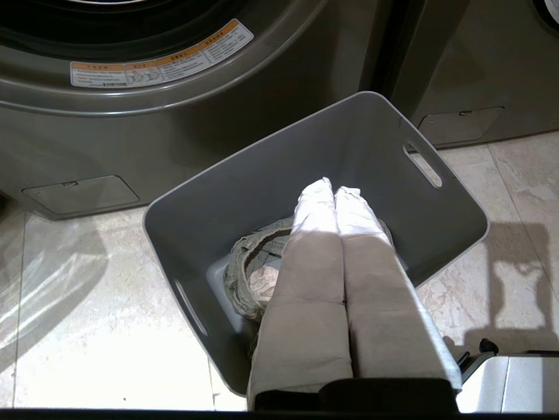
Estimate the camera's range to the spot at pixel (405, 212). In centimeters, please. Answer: 61.8 centimeters
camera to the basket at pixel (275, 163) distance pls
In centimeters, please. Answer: 55.3 centimeters
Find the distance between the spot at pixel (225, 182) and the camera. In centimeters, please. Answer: 51.9 centimeters
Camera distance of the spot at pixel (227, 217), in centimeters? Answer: 60.4 centimeters
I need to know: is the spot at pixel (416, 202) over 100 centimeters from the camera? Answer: nope
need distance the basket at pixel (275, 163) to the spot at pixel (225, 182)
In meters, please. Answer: 0.082 meters
